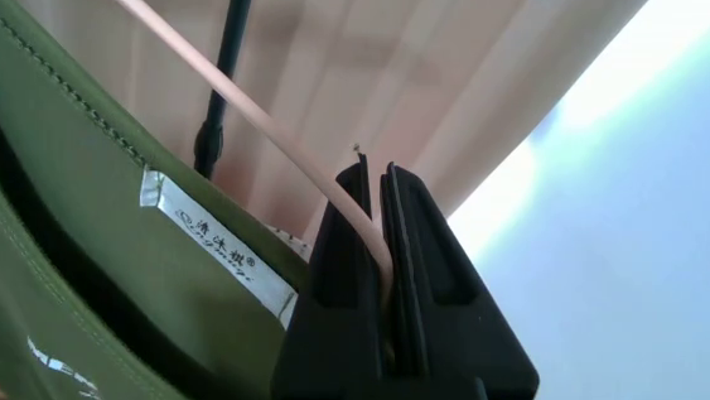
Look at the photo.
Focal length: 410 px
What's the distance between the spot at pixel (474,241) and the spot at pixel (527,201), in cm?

17 cm

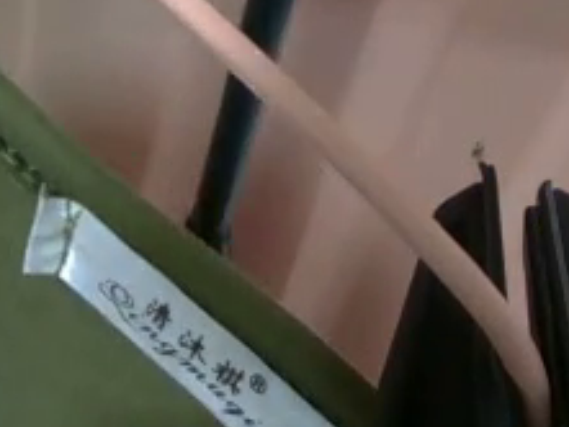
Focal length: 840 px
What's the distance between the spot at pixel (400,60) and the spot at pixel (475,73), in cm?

8 cm

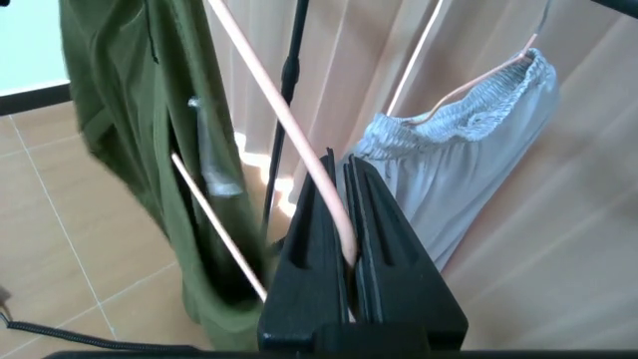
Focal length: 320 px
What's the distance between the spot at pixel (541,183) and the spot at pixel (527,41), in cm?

27 cm

